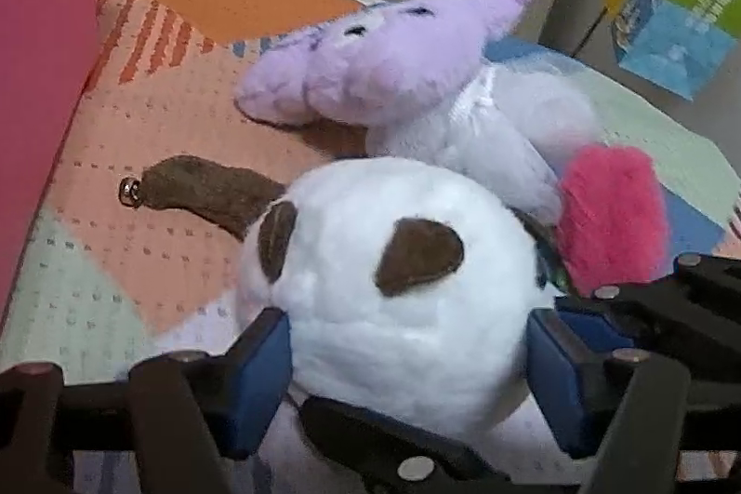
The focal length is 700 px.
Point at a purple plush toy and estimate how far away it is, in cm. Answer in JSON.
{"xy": [403, 73], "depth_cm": 23.4}
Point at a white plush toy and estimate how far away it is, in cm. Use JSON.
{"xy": [403, 278], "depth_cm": 14.7}
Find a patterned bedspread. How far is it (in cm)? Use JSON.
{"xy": [114, 287], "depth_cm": 20.6}
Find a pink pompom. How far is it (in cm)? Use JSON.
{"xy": [615, 228], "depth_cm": 24.2}
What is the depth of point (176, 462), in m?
0.071
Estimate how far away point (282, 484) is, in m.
0.170
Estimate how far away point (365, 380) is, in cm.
14.9
